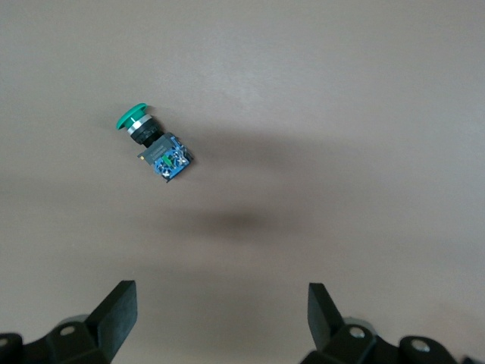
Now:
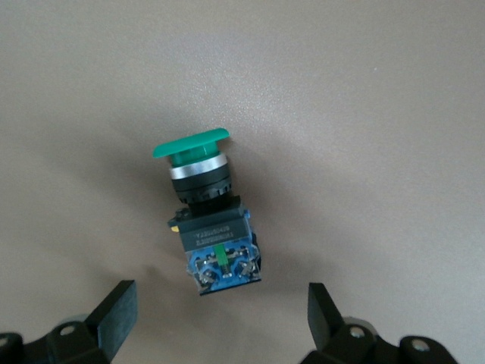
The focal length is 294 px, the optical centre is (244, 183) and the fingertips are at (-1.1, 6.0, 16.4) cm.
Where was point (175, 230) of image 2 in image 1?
[142, 158]
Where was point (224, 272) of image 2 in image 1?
[172, 167]
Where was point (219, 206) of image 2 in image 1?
[156, 138]
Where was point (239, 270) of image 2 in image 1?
[178, 163]
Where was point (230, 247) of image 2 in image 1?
[168, 154]
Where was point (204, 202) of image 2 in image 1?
[147, 139]
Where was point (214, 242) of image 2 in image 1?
[160, 155]
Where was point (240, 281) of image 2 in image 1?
[180, 168]
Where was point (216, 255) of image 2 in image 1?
[164, 161]
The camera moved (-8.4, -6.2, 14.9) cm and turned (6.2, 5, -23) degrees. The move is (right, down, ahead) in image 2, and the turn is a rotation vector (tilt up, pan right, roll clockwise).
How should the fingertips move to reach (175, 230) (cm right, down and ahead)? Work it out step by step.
Same point in image 1: (142, 158)
Lens distortion: small
Corrected for the turn = (142, 158) rotated by (-6.2, -5, 23) degrees = (126, 145)
Shift in y = 145 − 230 = -85 px
Pixels from centre = 145 − 183 = -38 px
Depth = (focal length × move down − pixels from centre × move ahead) / shift = (294 × (-6.2) − (-38) × 14.9) / (-85) = (-1822.8 − (-566.2)) / (-85) = -1256.6 / (-85) = 14.8 cm
Right of the camera = (x − centre x) × depth / focal length = (175 − 244) × 14.8 / 294 = -3.5 cm
Down from the camera = (y − centre y) × depth / focal length = (230 − 183) × 14.8 / 294 = 2.4 cm
Offset = (right, down, depth) − fingertips = (-3.5, 2.4, 14.8) − (-1.1, 6.0, 16.4) = (-2.4, -3.6, -1.6) cm
Is that point where the fingertips would close? no
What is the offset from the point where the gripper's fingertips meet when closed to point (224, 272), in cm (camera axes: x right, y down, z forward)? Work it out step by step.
Same point in image 1: (172, 167)
Lens distortion: small
Corrected for the turn = (172, 167) rotated by (-6.2, -5, 23) degrees = (151, 165)
Shift in y = 165 − 272 = -107 px
Pixels from centre = 165 − 183 = -18 px
Depth = (focal length × move down − pixels from centre × move ahead) / shift = (294 × (-6.2) − (-18) × 14.9) / (-107) = (-1822.8 − (-268.2)) / (-107) = -1554.6 / (-107) = 14.5 cm
Right of the camera = (x − centre x) × depth / focal length = (224 − 244) × 14.5 / 294 = -1.0 cm
Down from the camera = (y − centre y) × depth / focal length = (272 − 183) × 14.5 / 294 = 4.4 cm
Offset = (right, down, depth) − fingertips = (-1.0, 4.4, 14.5) − (-1.1, 6.0, 16.4) = (0.1, -1.6, -1.9) cm
Is that point where the fingertips would close? maybe
